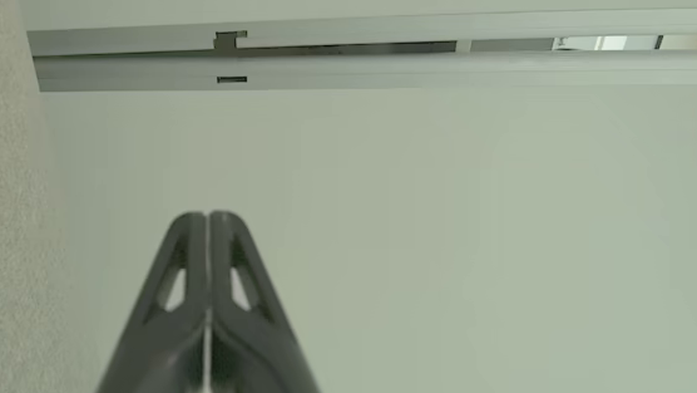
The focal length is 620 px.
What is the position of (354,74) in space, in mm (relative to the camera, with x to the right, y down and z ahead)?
(5, -131, 682)

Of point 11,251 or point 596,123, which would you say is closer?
point 11,251

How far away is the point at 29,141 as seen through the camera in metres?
0.333

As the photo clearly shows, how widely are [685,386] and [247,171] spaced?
70.4cm

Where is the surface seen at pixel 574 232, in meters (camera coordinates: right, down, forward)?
(0.265, 0.044, 0.824)

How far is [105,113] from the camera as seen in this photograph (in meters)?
0.687

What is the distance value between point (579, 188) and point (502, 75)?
0.179 meters

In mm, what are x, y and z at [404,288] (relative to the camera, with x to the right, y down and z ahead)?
(71, 122, 856)

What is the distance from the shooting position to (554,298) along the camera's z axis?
2.880 feet

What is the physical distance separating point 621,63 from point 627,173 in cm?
13.9

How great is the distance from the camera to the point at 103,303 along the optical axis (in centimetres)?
84.2

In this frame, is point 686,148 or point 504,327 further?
point 504,327

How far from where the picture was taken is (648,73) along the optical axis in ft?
2.361

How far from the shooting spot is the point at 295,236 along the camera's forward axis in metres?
0.803

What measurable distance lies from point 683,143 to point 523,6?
256mm

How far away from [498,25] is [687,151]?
0.274 meters

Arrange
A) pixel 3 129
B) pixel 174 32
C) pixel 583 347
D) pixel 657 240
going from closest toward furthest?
pixel 3 129 → pixel 174 32 → pixel 657 240 → pixel 583 347

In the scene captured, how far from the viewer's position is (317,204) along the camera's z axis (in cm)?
77.8

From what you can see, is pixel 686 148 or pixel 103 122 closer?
pixel 103 122

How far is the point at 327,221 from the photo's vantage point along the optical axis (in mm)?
792

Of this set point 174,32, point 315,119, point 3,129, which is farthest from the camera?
point 315,119

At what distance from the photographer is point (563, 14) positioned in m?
0.672

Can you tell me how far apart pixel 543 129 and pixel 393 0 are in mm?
230
